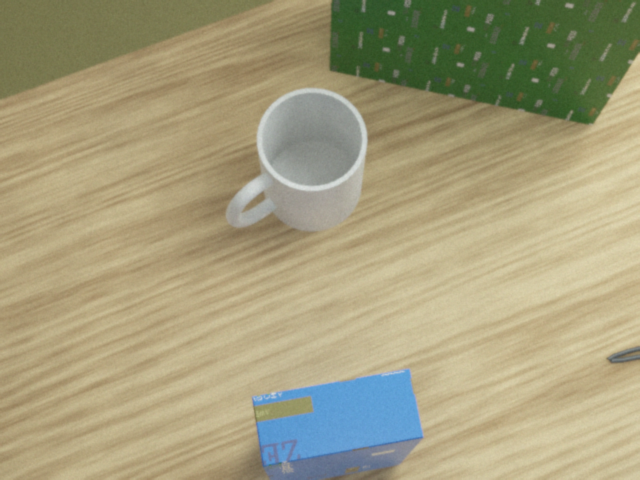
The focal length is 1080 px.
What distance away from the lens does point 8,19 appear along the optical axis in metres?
1.63

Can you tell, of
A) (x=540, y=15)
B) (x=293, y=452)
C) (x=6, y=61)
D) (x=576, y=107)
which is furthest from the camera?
(x=6, y=61)

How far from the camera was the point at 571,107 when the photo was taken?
798mm

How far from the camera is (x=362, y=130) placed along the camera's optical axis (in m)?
0.72

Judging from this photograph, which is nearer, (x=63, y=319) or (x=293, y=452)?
(x=293, y=452)

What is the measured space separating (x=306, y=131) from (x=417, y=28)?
0.12m

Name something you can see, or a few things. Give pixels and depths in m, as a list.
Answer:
- mug [306, 156]: 0.808 m

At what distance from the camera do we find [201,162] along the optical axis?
0.81m

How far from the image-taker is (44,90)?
0.83 m

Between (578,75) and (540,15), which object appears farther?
(578,75)

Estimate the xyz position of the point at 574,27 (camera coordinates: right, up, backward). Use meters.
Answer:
(0.162, 0.136, -0.689)

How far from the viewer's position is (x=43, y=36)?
63.73 inches

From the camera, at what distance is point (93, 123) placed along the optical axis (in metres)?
0.82

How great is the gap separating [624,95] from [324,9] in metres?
0.24

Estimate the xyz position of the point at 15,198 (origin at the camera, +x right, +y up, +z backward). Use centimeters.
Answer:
(-22.6, 3.1, -80.2)

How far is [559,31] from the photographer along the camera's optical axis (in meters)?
0.70

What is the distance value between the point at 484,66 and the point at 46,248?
0.34 meters

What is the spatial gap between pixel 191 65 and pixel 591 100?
30.2 centimetres
